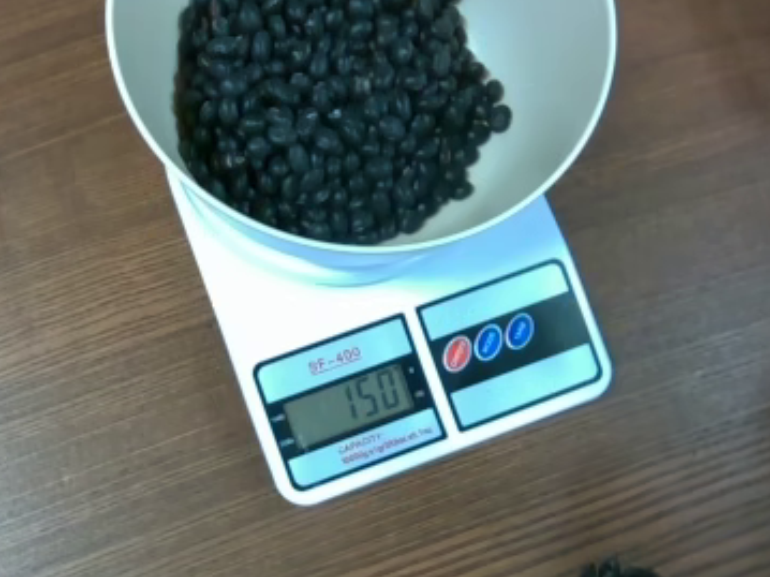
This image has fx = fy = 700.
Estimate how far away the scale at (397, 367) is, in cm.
30.0
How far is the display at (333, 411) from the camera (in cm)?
29.3
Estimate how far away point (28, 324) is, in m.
0.311
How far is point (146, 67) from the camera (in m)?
0.247
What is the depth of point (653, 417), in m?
0.310
